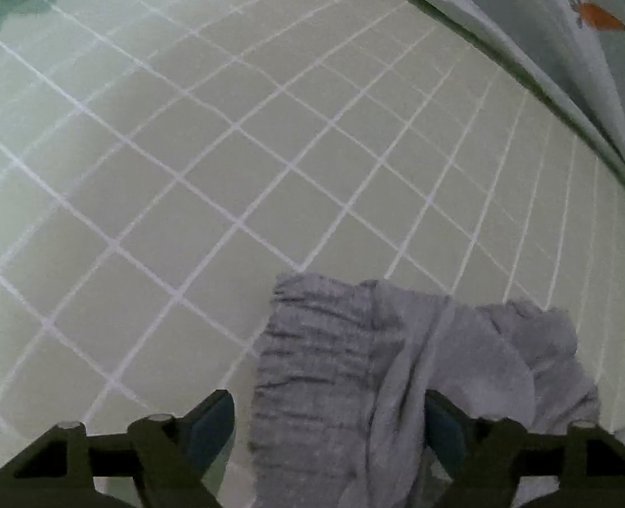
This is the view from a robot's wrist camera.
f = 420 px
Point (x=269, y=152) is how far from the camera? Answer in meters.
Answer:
0.205m
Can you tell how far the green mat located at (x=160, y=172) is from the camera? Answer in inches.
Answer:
7.2in
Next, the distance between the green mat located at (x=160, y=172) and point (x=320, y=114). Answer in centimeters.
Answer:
9.5cm
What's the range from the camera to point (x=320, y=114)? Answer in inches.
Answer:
8.9in
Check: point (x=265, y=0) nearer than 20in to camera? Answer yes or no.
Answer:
yes
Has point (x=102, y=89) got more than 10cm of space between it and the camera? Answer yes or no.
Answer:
yes
